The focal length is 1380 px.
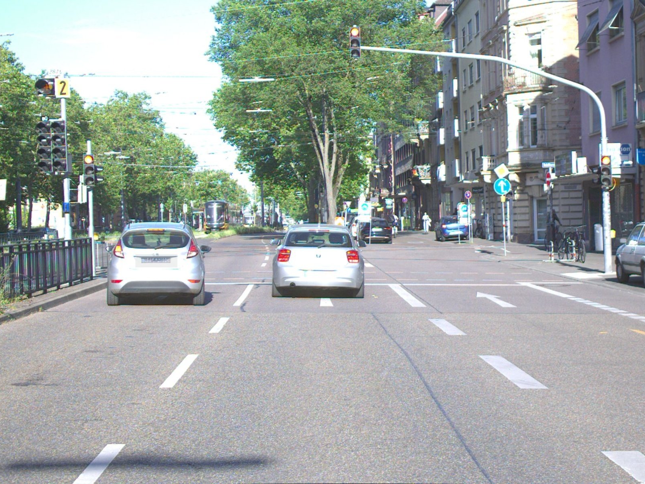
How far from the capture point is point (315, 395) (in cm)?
1176

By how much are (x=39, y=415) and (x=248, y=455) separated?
7.97ft

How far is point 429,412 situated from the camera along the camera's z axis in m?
10.9

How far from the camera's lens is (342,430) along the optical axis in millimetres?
9891

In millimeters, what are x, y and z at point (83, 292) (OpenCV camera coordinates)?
(-4360, 919, 25235)

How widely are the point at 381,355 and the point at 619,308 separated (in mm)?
9813

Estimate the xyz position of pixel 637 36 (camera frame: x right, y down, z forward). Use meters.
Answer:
(10.94, -7.07, 47.76)

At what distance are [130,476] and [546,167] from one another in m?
64.2

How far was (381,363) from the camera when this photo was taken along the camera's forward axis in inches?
574

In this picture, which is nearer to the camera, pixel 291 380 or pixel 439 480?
pixel 439 480

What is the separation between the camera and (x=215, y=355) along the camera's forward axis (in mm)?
15175

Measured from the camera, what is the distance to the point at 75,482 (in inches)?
316

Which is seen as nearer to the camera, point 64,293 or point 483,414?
point 483,414

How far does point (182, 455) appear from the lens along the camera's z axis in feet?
29.8

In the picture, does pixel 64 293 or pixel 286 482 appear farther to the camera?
pixel 64 293

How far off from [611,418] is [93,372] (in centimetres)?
534

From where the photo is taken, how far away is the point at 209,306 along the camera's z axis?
927 inches

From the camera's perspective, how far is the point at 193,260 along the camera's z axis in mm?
23598

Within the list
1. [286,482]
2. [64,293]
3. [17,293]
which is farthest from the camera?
[64,293]

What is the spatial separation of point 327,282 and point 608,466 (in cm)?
1737

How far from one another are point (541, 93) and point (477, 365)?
187ft

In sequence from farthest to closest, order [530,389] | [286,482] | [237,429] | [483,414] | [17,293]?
[17,293]
[530,389]
[483,414]
[237,429]
[286,482]

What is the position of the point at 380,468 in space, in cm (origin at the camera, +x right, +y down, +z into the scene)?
(36, 140, 858)
